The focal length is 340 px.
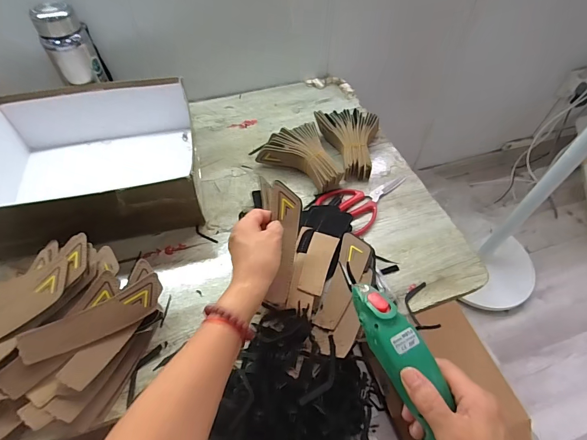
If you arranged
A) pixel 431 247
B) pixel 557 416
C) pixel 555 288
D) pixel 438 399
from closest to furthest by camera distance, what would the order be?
pixel 438 399
pixel 431 247
pixel 557 416
pixel 555 288

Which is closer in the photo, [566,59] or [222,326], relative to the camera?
[222,326]

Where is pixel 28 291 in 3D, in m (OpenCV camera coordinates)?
(-0.317, 0.086, 0.403)

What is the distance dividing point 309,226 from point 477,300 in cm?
83.1

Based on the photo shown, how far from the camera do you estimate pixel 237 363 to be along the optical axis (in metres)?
0.433

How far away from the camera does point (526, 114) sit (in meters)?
1.358

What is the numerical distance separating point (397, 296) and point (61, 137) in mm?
703

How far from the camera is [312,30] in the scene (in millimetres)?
795

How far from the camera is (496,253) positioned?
1111 millimetres

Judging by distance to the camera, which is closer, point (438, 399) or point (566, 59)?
point (438, 399)

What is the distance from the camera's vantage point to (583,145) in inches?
28.98

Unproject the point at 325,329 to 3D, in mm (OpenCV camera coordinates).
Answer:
(42, 143, 443)

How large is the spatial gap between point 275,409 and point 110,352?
0.203 m

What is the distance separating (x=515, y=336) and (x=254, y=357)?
94.1 centimetres

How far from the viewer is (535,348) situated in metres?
1.003

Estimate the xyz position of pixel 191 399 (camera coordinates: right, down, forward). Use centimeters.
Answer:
(-8.6, 15.1, 28.3)

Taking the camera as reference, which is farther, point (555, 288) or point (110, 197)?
point (555, 288)

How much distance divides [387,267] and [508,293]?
78.7 centimetres

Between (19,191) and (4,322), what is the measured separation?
330 millimetres

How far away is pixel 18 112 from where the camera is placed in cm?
62.3

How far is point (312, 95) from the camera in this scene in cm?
80.8

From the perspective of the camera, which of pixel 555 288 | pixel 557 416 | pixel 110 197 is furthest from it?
pixel 555 288

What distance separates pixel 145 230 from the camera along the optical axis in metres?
0.550
